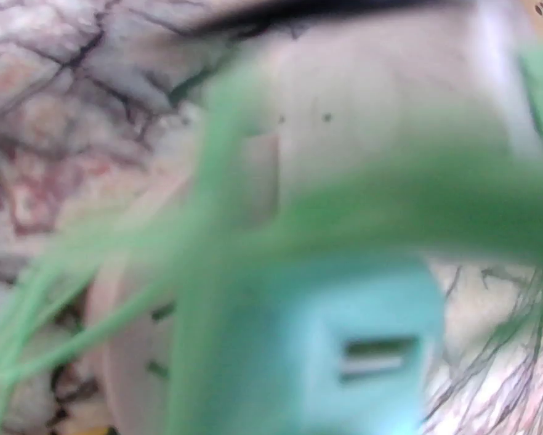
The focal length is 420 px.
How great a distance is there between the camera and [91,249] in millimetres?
109

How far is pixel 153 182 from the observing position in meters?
0.12

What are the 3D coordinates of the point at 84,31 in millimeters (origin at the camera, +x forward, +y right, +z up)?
(124, -63, 68)

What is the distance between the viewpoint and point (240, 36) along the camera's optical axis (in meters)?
0.16

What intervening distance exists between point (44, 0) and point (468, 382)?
0.880 ft

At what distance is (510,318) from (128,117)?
25.8cm

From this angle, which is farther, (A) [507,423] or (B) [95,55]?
(A) [507,423]

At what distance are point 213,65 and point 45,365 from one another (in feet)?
0.39

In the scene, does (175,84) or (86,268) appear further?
(175,84)

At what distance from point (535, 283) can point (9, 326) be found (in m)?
0.35

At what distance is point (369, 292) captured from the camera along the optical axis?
0.193 ft

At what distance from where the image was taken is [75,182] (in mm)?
111

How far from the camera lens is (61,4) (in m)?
0.12

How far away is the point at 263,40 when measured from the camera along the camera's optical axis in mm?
168

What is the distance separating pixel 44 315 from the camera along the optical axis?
9.7cm

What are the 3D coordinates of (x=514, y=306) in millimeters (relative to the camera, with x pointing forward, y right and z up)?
(244, 176, -57)

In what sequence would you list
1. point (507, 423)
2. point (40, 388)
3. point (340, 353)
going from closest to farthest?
point (340, 353), point (40, 388), point (507, 423)

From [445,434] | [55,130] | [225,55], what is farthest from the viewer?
[445,434]

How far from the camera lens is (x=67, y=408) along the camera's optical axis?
0.09 metres

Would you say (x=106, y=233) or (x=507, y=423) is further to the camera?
(x=507, y=423)

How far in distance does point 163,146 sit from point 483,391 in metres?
0.22

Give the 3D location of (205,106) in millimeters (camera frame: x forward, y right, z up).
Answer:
(143, -23, 40)
